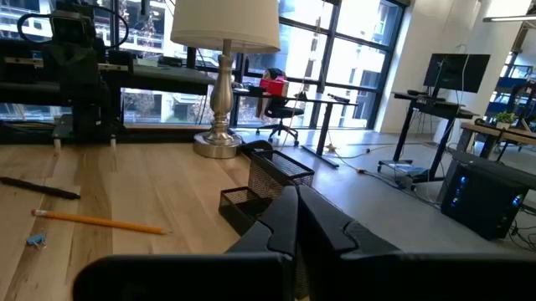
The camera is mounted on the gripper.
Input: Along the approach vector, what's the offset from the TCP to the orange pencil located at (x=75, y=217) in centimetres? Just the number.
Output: 21.7
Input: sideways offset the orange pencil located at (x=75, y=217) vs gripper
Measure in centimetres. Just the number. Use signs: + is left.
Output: +28.2
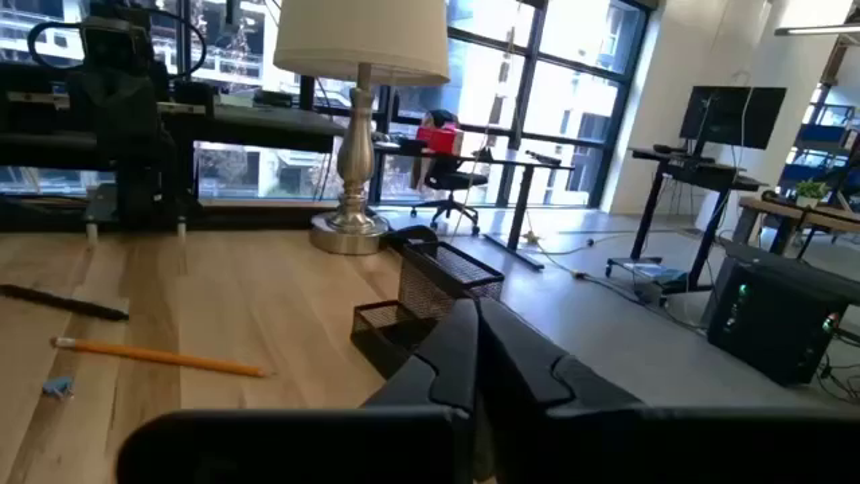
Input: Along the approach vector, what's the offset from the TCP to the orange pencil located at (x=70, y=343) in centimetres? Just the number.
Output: 22.1
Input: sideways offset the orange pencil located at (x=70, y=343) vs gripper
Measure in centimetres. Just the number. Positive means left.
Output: +32.7
